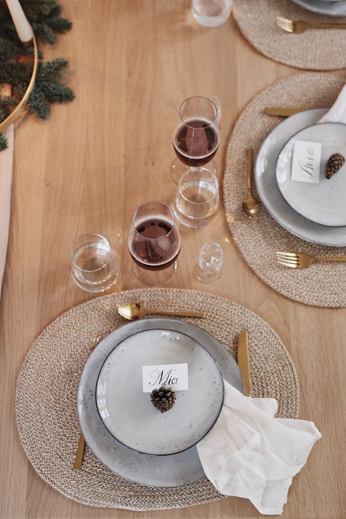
est. distance the stemmed wine glass at pixel (195, 135) to the gold spoon at pixel (142, 312)	0.31 m
point-to-point distance the round woven jute placemat at pixel (63, 380)–the gray stoneware dinner plate at pixel (118, 451)	0.15 m
the gold spoon at pixel (142, 312) distance from viewpoint	1.14 m
